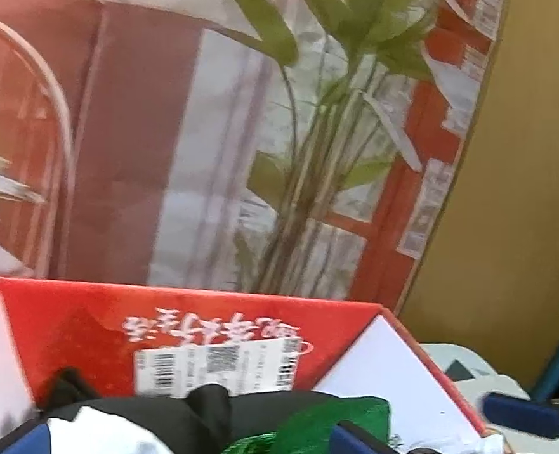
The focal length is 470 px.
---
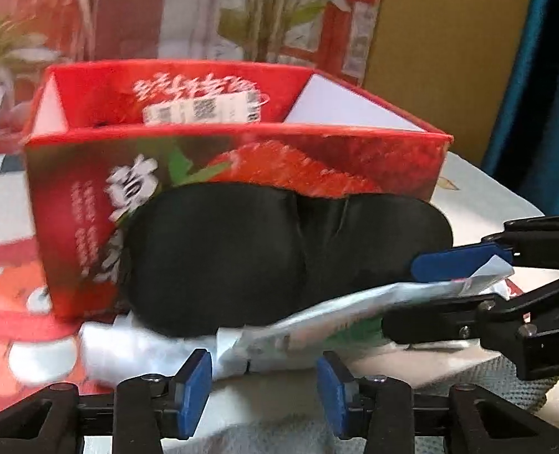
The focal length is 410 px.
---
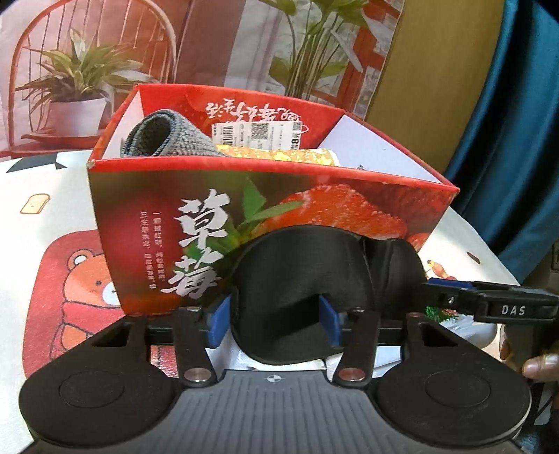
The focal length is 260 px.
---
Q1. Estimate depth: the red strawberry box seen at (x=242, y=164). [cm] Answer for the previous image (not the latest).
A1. 24.7 cm

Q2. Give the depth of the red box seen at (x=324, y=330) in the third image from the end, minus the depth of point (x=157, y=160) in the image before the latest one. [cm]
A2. 15.6 cm

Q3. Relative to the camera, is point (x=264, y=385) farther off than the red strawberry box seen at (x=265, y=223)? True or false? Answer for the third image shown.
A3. false

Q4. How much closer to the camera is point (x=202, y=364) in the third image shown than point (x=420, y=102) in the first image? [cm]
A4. 55.0 cm

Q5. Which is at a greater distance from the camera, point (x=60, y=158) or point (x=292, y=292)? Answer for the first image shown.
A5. point (x=292, y=292)

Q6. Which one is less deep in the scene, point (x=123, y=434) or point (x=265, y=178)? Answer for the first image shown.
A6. point (x=123, y=434)

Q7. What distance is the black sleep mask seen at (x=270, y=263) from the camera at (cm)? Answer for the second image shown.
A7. 23.0 cm

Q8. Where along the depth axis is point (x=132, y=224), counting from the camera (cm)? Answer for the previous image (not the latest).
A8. 23.2 cm

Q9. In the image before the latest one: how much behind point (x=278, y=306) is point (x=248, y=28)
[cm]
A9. 42.6 cm

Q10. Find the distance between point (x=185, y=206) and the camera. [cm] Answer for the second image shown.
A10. 22.6 cm

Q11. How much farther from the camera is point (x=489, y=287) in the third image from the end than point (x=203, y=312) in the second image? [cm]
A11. 48.5 cm

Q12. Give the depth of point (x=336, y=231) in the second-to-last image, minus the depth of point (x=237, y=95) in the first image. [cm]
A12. -28.4 cm

